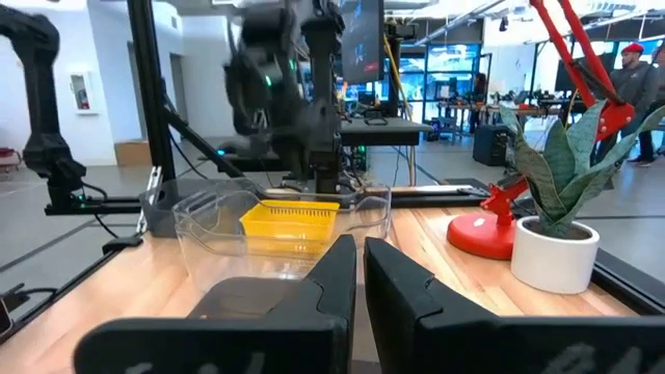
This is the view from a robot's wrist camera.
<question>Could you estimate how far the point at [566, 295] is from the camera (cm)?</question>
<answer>About 43.5 cm.</answer>
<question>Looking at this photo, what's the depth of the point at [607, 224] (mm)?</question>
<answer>It's about 2970 mm away.</answer>
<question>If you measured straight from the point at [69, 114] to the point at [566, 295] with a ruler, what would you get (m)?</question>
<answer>Around 5.088 m, point to point.</answer>
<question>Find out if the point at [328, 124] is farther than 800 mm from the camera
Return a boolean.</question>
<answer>false</answer>
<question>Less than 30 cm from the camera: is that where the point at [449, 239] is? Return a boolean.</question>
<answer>false</answer>
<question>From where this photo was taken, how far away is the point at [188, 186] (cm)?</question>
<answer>75.2 cm.</answer>
